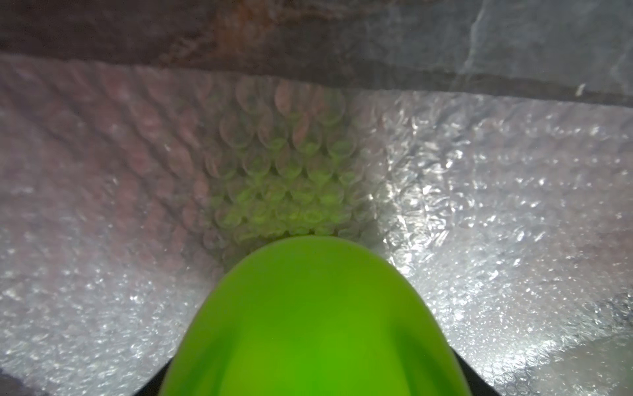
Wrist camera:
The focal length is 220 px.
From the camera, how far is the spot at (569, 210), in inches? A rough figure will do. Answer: Approximately 4 inches
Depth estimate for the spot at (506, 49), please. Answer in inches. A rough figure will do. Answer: Approximately 2 inches
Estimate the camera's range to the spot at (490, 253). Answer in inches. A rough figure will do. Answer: Approximately 4 inches
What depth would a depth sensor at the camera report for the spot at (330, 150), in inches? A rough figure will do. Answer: Approximately 3 inches
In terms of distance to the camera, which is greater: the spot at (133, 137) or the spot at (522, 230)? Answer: The spot at (522, 230)
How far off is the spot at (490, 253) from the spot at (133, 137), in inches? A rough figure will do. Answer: Approximately 6 inches
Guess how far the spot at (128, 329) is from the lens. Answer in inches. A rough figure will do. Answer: Approximately 4 inches
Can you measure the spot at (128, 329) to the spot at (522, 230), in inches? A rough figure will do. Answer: Approximately 8 inches
